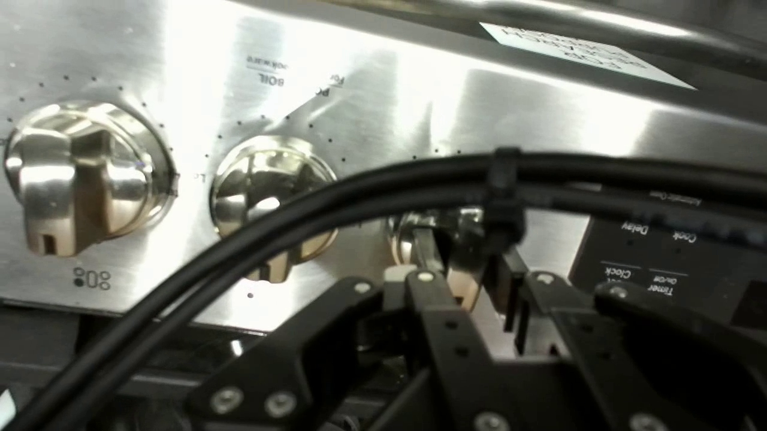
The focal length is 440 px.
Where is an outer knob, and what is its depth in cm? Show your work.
Location: (83, 174)
Opposite edges: (63, 101), (113, 239)
Size in the image = √((113 − 63)² + (239 − 101)²) = 147 px
True size ≈ 5.0 cm
Depth = focal length × true size / size in the image = 440 × 5.0 / 147 = 15.0 cm
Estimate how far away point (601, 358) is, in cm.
9.0
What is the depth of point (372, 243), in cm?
19.1
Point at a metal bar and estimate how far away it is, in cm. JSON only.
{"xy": [599, 18], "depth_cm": 26.6}
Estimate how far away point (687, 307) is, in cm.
21.7
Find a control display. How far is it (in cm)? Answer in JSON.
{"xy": [653, 264], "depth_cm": 20.6}
